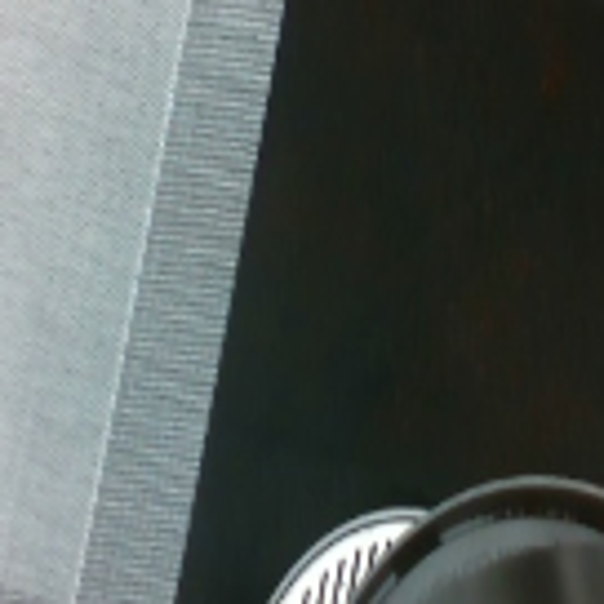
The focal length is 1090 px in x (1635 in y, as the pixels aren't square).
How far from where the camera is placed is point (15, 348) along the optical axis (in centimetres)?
48.6

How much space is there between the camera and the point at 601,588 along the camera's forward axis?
0.151 m

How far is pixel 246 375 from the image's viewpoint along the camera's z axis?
1.585 feet

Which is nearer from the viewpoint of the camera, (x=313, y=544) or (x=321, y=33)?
(x=313, y=544)

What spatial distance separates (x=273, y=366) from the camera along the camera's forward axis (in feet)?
1.586

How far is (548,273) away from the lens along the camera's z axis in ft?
1.603

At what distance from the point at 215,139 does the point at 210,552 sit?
125 mm

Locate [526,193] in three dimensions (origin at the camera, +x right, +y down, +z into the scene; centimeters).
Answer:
(10.1, -3.3, 49.3)

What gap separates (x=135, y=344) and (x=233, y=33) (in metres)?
0.106

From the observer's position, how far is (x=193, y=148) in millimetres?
497

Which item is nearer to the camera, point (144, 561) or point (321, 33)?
point (144, 561)

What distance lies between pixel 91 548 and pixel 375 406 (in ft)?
0.430

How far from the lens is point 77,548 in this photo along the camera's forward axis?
1.555ft

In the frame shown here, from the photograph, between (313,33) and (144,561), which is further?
(313,33)

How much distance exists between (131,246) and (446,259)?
142mm

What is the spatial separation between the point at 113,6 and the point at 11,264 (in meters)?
0.092

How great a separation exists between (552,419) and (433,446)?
0.175 feet

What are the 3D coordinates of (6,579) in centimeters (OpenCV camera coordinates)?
(-12.8, 8.0, 47.2)

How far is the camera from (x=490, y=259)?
49.0cm

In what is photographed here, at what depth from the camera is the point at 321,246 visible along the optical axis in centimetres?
49.1

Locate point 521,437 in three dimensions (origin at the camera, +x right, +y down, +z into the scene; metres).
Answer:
(0.097, 0.040, 0.479)
